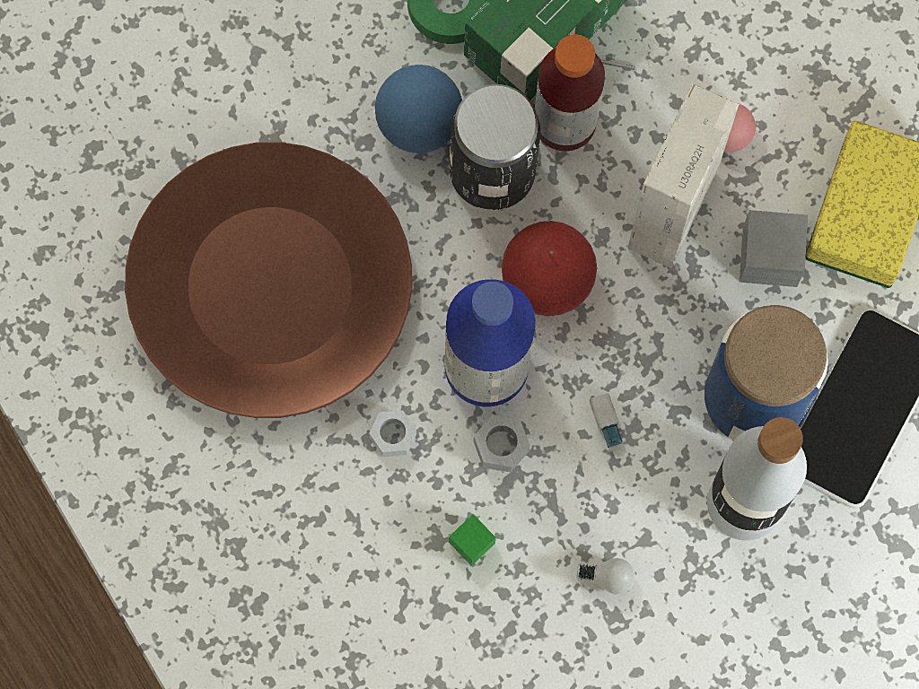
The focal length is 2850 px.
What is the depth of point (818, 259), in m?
2.271
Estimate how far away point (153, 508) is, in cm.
222.6
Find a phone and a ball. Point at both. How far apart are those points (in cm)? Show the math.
Phone: pixel (862, 408), depth: about 224.6 cm
Ball: pixel (417, 108), depth: about 224.0 cm
Offset in the image plane: about 42.2 cm
Depth offset = 224.6 - 224.0 = 0.6 cm
Straight-line distance = sqrt(offset in the image plane^2 + depth offset^2) = sqrt(42.2^2 + 0.6^2) = 42.2 cm
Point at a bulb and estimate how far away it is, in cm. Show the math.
Position in the image: (609, 575)
Edge pixels: (577, 575), (634, 575)
Size in the image = 634 - 577 = 57 px
True size: about 4.4 cm
Distance = focal length * true size / size in the image = 2850 * 4.4 / 57 = 220.0 cm
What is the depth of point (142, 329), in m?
2.239
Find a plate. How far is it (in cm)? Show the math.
Position in the image: (268, 280)
Edge pixels: (125, 279), (411, 279)
Size in the image = 411 - 125 = 286 px
True size: about 22.5 cm
Distance = focal length * true size / size in the image = 2850 * 22.5 / 286 = 224.2 cm
